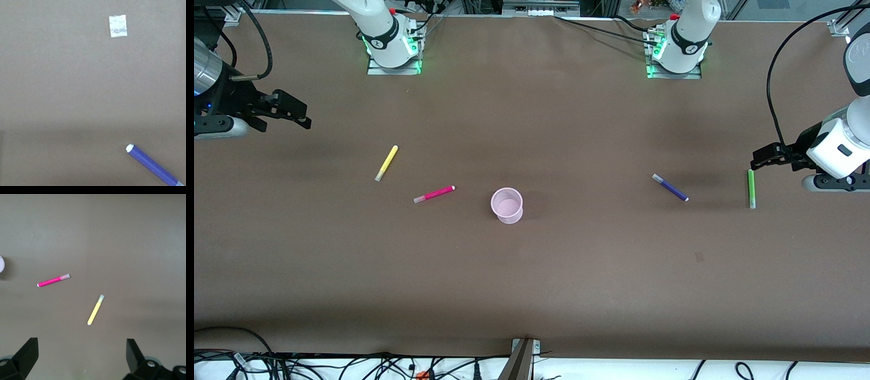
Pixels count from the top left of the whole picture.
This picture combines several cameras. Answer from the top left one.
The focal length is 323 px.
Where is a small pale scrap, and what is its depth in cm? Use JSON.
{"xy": [117, 25], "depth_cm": 46.2}
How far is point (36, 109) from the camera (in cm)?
48.2
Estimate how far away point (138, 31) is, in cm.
46.5
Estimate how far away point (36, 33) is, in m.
0.462
